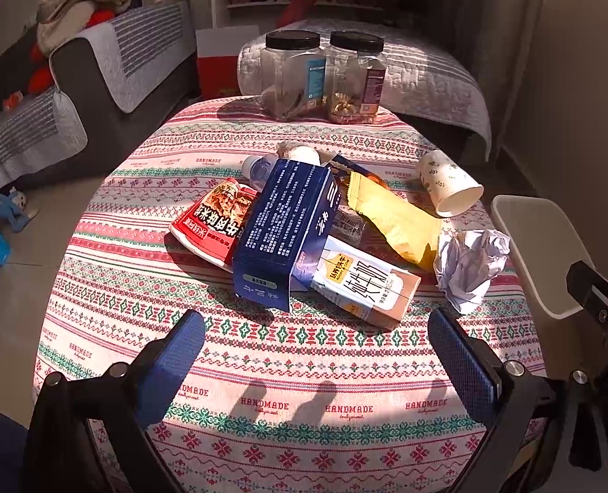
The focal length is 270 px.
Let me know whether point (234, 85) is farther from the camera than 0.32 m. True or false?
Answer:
true
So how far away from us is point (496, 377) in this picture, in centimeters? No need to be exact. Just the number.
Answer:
6
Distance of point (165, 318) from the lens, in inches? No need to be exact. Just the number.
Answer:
9
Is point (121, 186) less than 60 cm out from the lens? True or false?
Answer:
true
